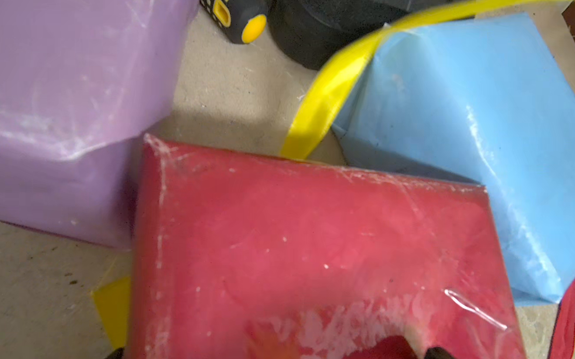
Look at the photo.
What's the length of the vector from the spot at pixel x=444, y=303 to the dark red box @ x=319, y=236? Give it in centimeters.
About 5 cm.
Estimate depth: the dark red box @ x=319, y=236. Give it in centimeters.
About 8 cm.
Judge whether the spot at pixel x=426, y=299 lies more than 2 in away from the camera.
Yes.
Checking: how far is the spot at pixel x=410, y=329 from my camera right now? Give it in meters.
About 0.09 m.
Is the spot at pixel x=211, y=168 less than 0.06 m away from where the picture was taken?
No.
